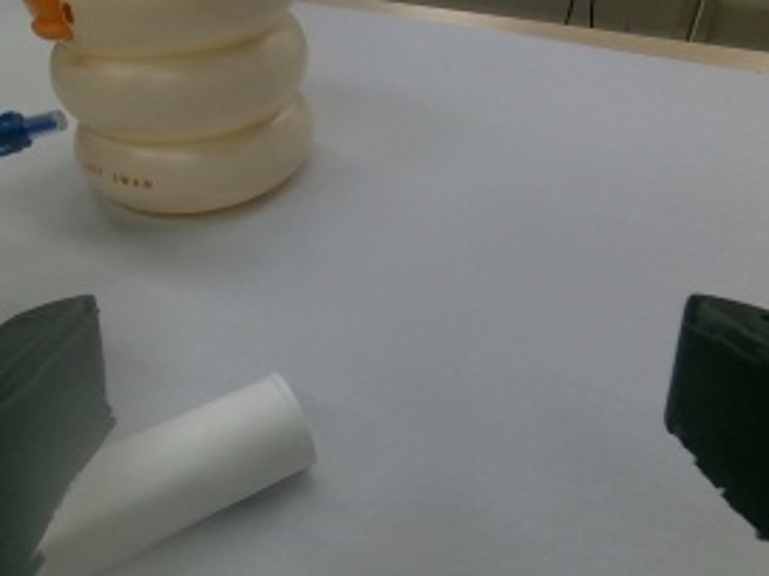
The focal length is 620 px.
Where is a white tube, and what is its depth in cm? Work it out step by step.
Position in the image: (197, 463)
Edge pixels: (126, 441), (172, 532)
Size in pixels = sqrt((172 - 126)^2 + (532 - 441)^2) = 102 px
Real size: about 2.3 cm
Depth = focal length * real size / size in pixels = 620 * 2.3 / 102 = 14.0 cm
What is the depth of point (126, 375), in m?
0.185
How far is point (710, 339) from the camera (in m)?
0.082
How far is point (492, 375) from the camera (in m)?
0.178
